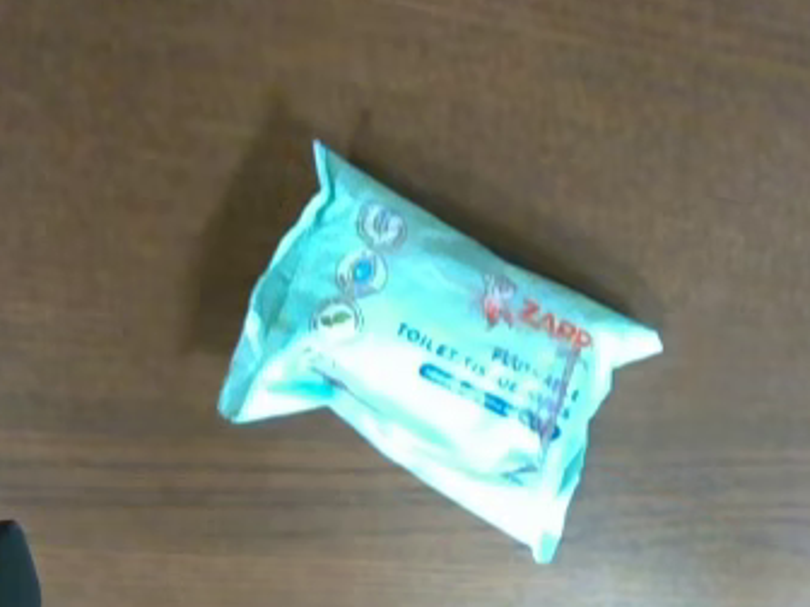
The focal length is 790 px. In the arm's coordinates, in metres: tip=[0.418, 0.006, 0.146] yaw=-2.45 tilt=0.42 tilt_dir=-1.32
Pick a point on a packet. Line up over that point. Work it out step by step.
Packet: at (408, 333)
Going straight down, the gripper lands at: (343, 374)
Gap right in the picture ≈ 0.019 m
Gap up in the picture ≈ 0.012 m
Picture right, in the arm's axes = (cos(yaw), sin(yaw)) = (cos(-2.45), sin(-2.45)) = (-0.770, -0.638)
Picture up, in the arm's axes = (-sin(yaw), cos(yaw)) = (0.638, -0.770)
Move = gap right · picture right + gap up · picture up = 0.019 · (-0.770, -0.638) + 0.012 · (0.638, -0.770) = (-0.007, -0.021) m
New position = tip + move = (0.418, 0.006) + (-0.007, -0.021) = (0.411, -0.015) m
Length of the move = √((-0.007)² + (-0.021)²) = 0.022 m
Lined up already (within 0.02 m)? 0.022 ≥ 0.02, so no
